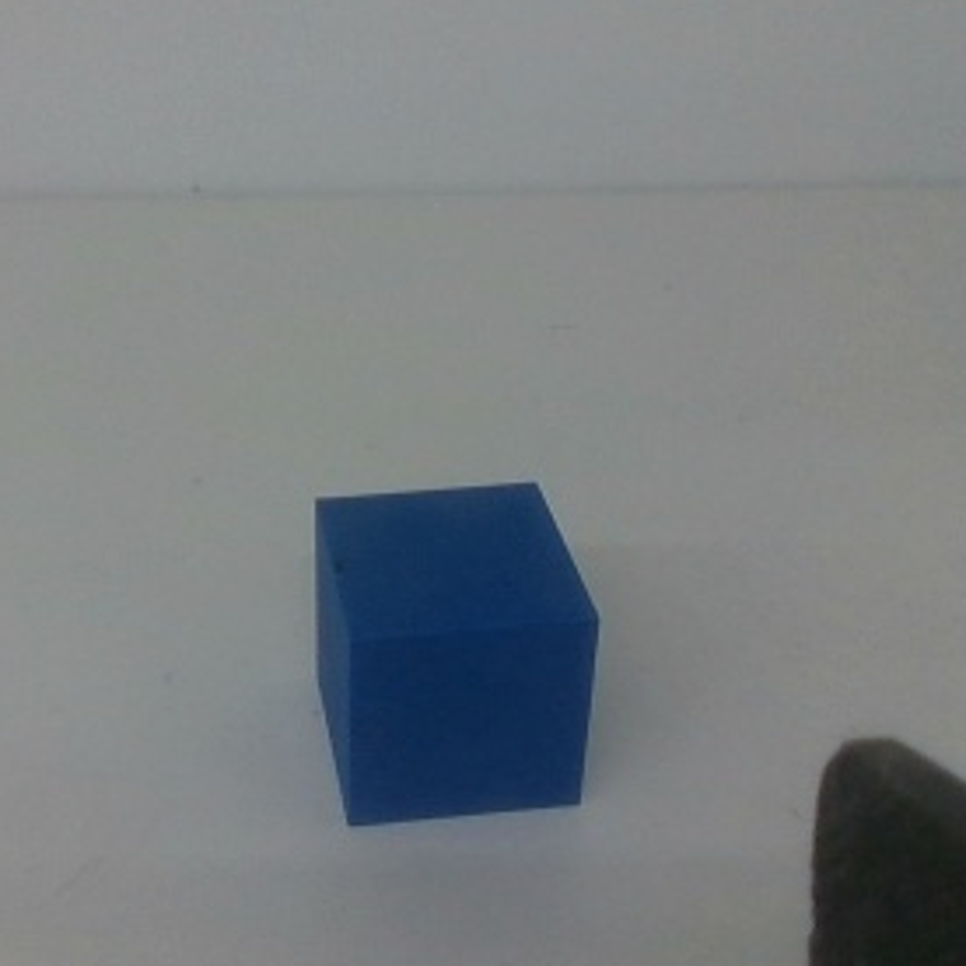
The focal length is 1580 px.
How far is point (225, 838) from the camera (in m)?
0.336
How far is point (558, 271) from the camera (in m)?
0.578
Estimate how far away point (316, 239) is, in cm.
60.8
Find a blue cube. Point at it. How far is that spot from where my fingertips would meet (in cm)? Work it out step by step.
Where the fingertips would meet: pixel (345, 886), depth ≈ 11.9 cm
Blue cube: pixel (453, 649), depth ≈ 30.9 cm
Ahead = object depth - fingertip depth = 30.9 - 11.9 = 19.0 cm
Right of the fingertips ≈ 2.7 cm
Down from the fingertips ≈ 0.3 cm
Straight-line distance = √(ahead² + right² + down²) = √(19.0² + 2.7² + 0.3²) = 19.2 cm
